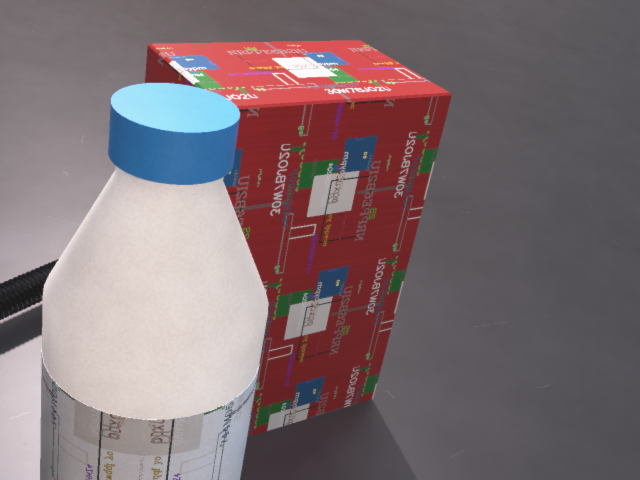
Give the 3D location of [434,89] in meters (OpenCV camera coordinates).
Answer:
(0.043, -0.057, 0.320)

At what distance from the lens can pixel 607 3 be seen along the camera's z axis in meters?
1.342

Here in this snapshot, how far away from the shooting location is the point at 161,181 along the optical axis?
0.627 ft

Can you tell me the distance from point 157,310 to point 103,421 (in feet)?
0.111

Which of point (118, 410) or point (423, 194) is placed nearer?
point (118, 410)

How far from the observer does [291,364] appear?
0.348 meters

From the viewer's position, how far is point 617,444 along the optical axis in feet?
1.296

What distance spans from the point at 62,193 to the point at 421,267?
0.221 m

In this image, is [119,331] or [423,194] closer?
[119,331]

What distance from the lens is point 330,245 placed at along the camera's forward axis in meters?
0.325

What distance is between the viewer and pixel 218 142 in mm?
192

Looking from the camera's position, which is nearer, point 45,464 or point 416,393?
point 45,464

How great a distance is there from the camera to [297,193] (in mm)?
302

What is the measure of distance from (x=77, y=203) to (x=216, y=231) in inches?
12.77

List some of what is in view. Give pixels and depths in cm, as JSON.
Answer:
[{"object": "bottle", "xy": [154, 305], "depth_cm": 19.8}]

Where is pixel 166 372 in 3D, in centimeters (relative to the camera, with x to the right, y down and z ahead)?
(-3.6, 3.2, 20.1)

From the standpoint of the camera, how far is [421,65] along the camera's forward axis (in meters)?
0.872

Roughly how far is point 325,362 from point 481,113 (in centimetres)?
46.9
